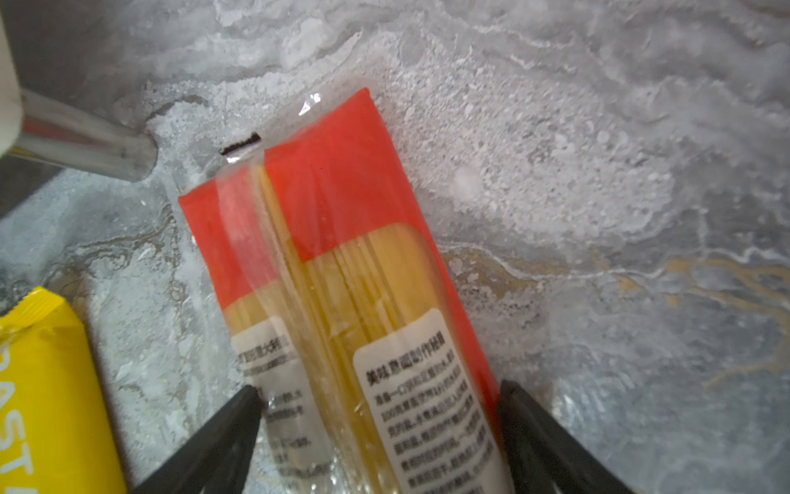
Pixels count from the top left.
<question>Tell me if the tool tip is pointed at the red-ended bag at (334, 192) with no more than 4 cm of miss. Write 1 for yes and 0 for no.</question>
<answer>0</answer>
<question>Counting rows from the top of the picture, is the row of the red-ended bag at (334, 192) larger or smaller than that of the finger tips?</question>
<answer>Smaller</answer>
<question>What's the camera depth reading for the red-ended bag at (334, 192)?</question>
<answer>About 8.6 cm</answer>
